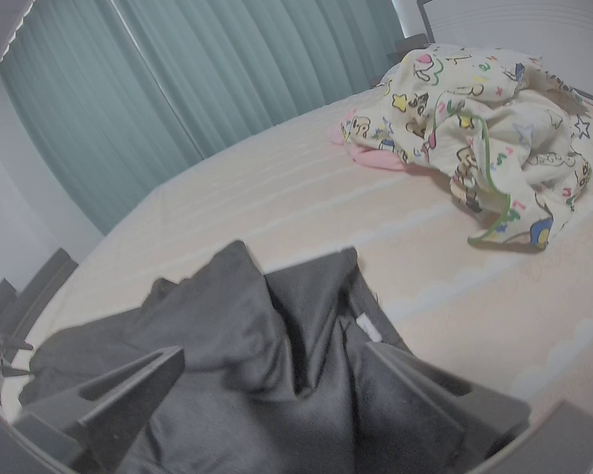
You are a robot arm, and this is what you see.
<question>What's the distance from my viewpoint to the surface at (438, 289) in millimeters?</question>
<answer>That's 127 millimeters.</answer>
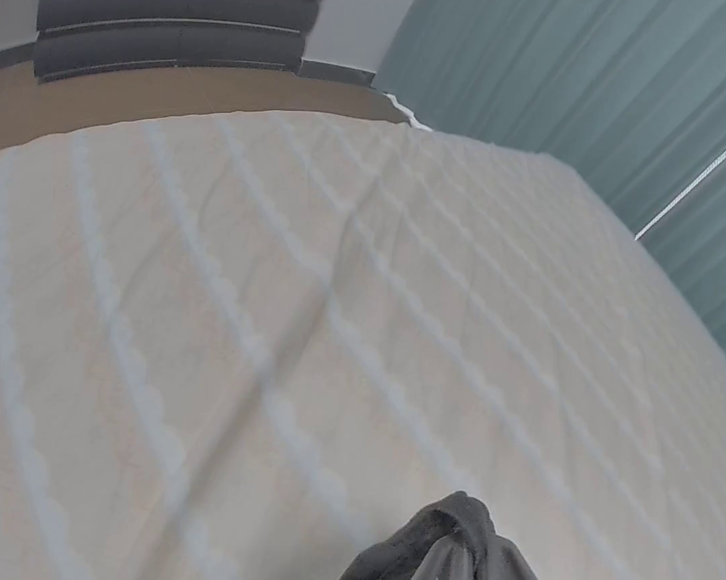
<question>What's the distance from my viewpoint to the surface at (243, 84) in millimeters?</question>
<answer>That's 1575 millimeters.</answer>
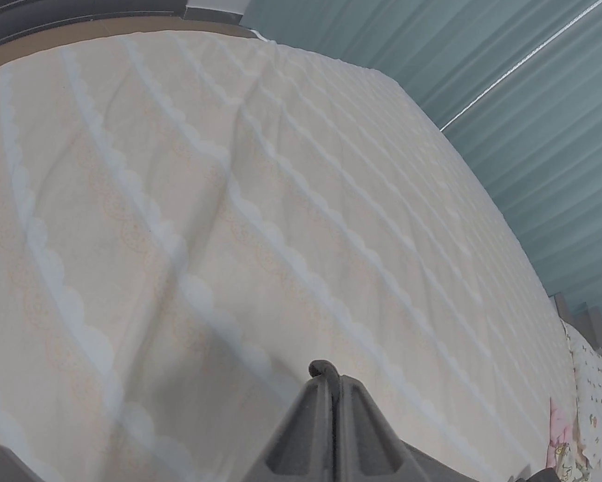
<question>What's the distance from my viewpoint to the surface at (146, 95) in millimeters?</question>
<answer>That's 214 millimeters.</answer>
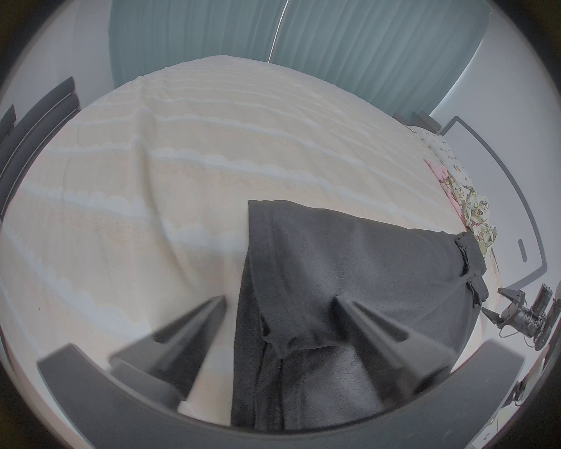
<question>What's the distance from my viewpoint to the surface at (160, 308) in millimeters?</question>
<answer>That's 68 millimeters.</answer>
